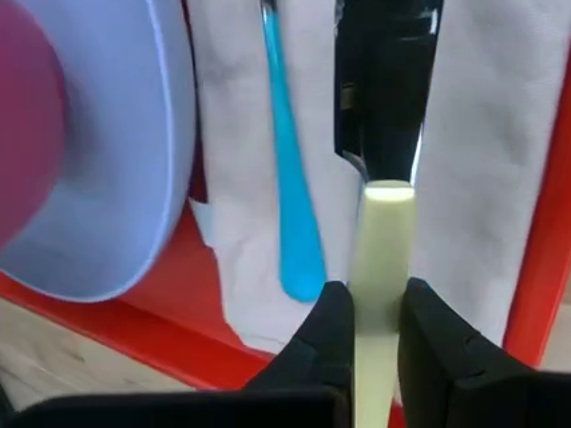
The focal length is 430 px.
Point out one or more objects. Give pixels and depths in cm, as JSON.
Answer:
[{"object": "pale-handled knife", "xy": [381, 249], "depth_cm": 9.3}, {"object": "blue-handled utensil", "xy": [289, 182], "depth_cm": 16.2}, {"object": "white napkin", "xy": [490, 141], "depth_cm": 11.4}]

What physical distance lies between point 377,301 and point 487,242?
0.048 m

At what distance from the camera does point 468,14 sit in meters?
0.107

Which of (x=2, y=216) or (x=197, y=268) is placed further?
(x=197, y=268)

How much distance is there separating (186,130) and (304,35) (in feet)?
0.166

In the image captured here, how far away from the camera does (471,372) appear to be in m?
0.058

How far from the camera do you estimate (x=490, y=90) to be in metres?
0.110

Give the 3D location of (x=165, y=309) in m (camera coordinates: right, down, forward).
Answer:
(-0.070, 0.057, 0.264)

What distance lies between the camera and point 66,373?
396 millimetres

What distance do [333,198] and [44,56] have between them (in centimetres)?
12.5

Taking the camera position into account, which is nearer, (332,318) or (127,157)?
(332,318)

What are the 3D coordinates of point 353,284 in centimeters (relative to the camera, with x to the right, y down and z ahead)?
(1.6, 1.6, 9.7)

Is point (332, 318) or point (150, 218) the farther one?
point (150, 218)

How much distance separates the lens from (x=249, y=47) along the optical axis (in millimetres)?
146

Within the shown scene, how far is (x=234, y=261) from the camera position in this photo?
7.44 inches

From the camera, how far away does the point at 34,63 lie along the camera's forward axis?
16.9 centimetres

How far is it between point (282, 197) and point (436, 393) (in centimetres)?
11.2

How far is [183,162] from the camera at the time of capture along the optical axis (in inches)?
6.17
